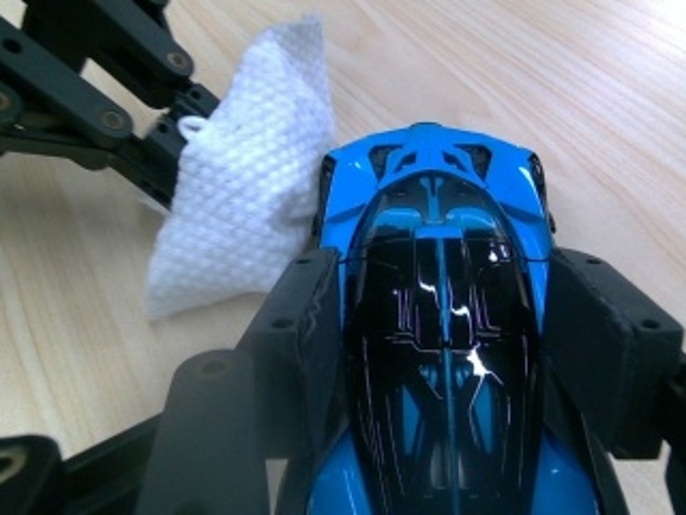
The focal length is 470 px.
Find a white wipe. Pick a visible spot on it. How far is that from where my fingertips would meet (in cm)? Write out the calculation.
Where the fingertips would meet: pixel (439, 284), depth ≈ 11.2 cm
White wipe: pixel (234, 232), depth ≈ 12.7 cm
Forward = object depth − fingertip depth = 12.7 − 11.2 = 1.5 cm
Right of the fingertips ≈ -5.5 cm
Down from the fingertips ≈ -1.3 cm
Distance = √(forward² + right² + down²) = √(1.5² + (-5.5)² + (-1.3)²) = 5.8 cm
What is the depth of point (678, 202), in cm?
16.1
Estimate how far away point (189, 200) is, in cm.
12.3
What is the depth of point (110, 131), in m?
0.11
